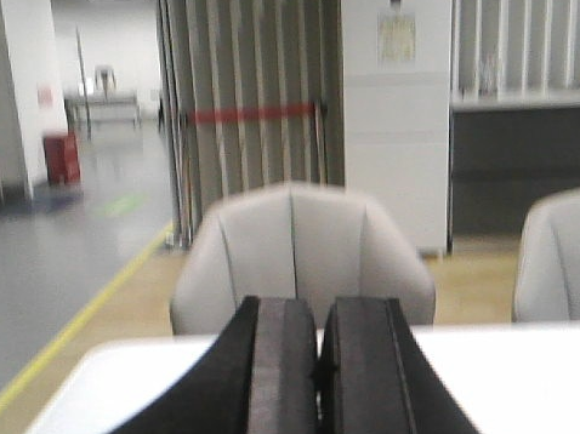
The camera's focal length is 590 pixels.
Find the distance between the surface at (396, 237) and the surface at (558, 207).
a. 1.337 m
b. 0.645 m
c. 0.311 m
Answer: c
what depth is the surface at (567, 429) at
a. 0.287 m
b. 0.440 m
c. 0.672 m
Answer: c
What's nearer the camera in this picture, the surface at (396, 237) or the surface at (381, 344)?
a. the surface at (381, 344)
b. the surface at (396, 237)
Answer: a
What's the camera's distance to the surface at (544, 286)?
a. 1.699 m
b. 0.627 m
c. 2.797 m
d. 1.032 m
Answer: d
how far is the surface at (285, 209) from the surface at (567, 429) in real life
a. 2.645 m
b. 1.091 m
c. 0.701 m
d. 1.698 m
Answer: c
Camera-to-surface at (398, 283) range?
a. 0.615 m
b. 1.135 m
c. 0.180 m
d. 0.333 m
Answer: b
